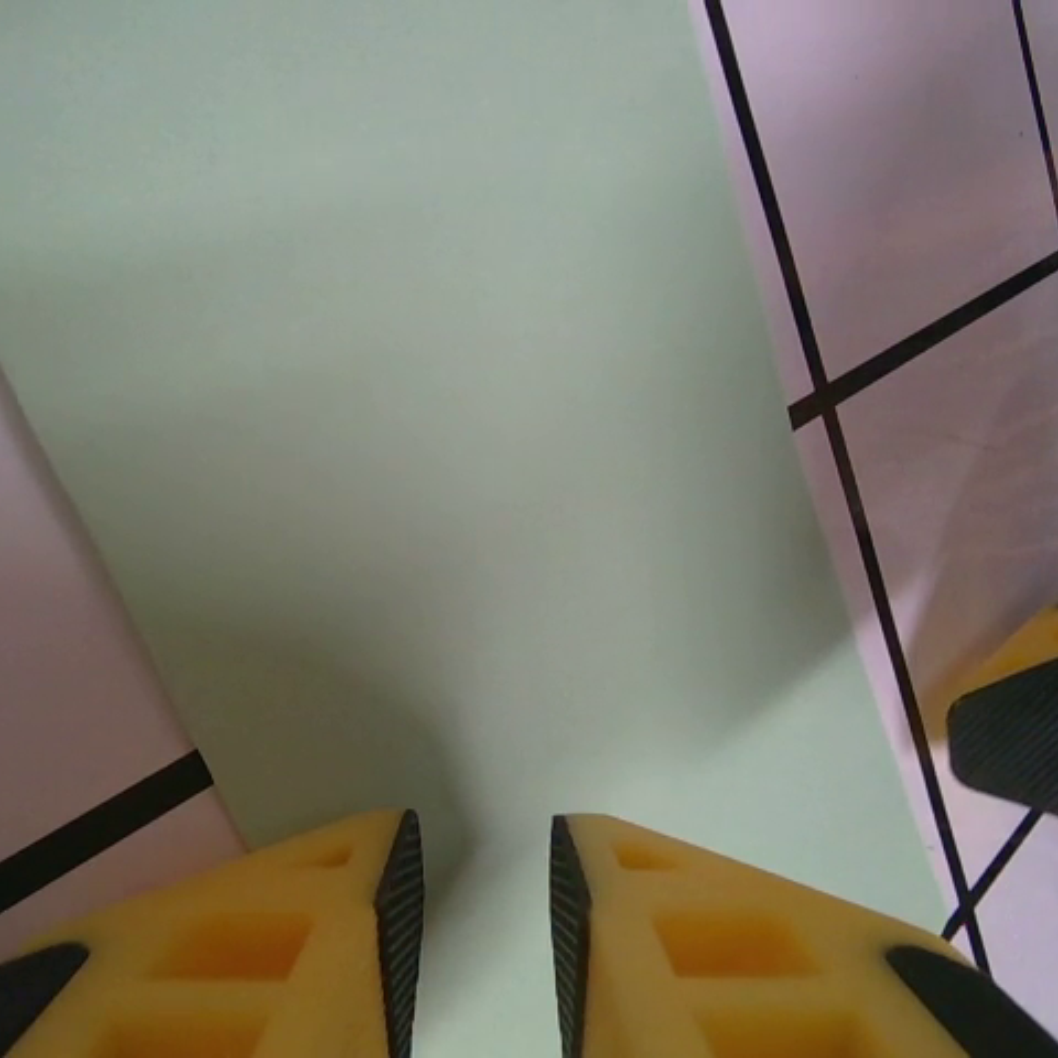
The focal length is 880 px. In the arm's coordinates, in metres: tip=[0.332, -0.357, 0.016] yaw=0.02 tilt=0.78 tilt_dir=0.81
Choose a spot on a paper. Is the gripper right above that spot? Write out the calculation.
Paper: pixel (430, 439)
Going straight down, the gripper lands at: (448, 836)
Offset right in the image ≈ -0.003 m
Offset up in the image ≈ 0.045 m
Image right, in the arm's axes = (cos(yaw), sin(yaw)) = (cos(0.02), sin(0.02)) = (1.000, 0.020)
Image up, in the arm's axes = (-sin(yaw), cos(yaw)) = (-0.020, 1.000)
Move = offset right * image right + offset up * image up = -0.003 * (1.000, 0.020) + 0.045 * (-0.020, 1.000) = (-0.004, 0.045) m
New position = tip + move = (0.332, -0.357) + (-0.004, 0.045) = (0.328, -0.312) m
Distance to move = sqrt((-0.004)^2 + 0.045^2) = 0.045 m
Lined up (within 0.02 m)? 0.045 >= 0.02, so no
